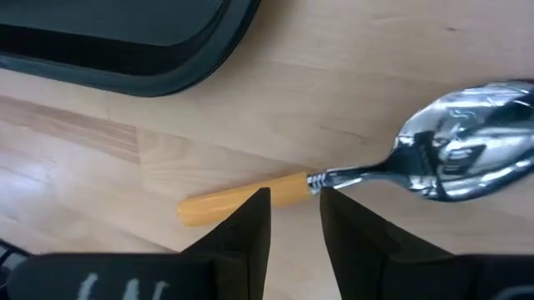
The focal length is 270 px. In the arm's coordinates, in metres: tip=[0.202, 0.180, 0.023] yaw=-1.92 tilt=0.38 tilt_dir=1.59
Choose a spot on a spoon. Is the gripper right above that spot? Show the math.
Spoon: at (462, 153)
Going straight down, the gripper lands at: (311, 164)
Gap right in the image ≈ 0.058 m
Gap up in the image ≈ 0.020 m
Image right, in the arm's axes = (cos(yaw), sin(yaw)) = (cos(-1.92), sin(-1.92)) = (-0.342, -0.940)
Image up, in the arm's axes = (-sin(yaw), cos(yaw)) = (0.940, -0.342)
Move = gap right × image right + gap up × image up = 0.058 × (-0.342, -0.940) + 0.020 × (0.940, -0.342) = (-0.001, -0.061) m
New position = tip + move = (0.202, 0.180) + (-0.001, -0.061) = (0.201, 0.119) m
Length of the move = √((-0.001)² + (-0.061)²) = 0.061 m
Lined up (within 0.02 m)? 0.061 ≥ 0.02, so no
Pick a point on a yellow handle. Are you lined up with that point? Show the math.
Yellow handle: at (209, 208)
Going straight down, the gripper lands at: (311, 164)
Gap right in the image ≈ -0.056 m
Gap up in the image ≈ -0.037 m
Image right, in the arm's axes = (cos(yaw), sin(yaw)) = (cos(-1.92), sin(-1.92)) = (-0.342, -0.940)
Image up, in the arm's axes = (-sin(yaw), cos(yaw)) = (0.940, -0.342)
Move = gap right × image right + gap up × image up = -0.056 × (-0.342, -0.940) + (-0.037) × (0.940, -0.342) = (-0.016, 0.065) m
New position = tip + move = (0.202, 0.180) + (-0.016, 0.065) = (0.186, 0.245) m
Length of the move = √((-0.016)² + 0.065²) = 0.067 m
Lined up (within 0.02 m)? 0.067 ≥ 0.02, so no
